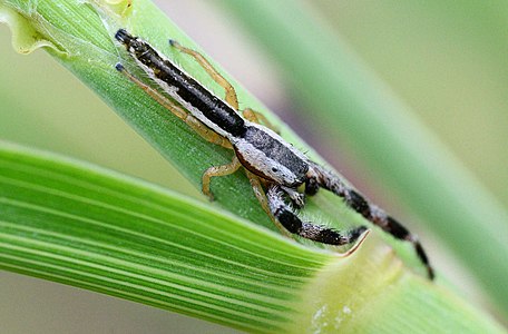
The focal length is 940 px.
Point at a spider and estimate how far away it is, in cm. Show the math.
Pixel: (255, 149)
Edge pixels: (115, 36), (431, 278)
Apparent size = √((431 − 115)² + (278 − 36)²) = 398 px
True size ≈ 1.6 cm
Depth = focal length × true size ÷ apparent size = 940 × 1.6 ÷ 398 = 3.8 cm
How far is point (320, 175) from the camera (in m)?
0.040
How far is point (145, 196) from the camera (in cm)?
2.8
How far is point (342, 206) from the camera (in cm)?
4.0
